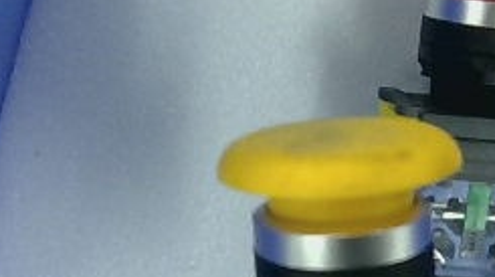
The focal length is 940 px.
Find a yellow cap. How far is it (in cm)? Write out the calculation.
Location: (346, 174)
Endpoints: (219, 175), (449, 175)
Span in the image = 449 - 219 = 230 px
Physical span ≈ 3.9 cm
Depth = focal length · physical span / span in the image = 940 · 3.9 / 230 = 15.9 cm
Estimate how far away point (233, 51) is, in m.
0.247
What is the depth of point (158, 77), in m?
0.246
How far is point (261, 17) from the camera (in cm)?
24.6
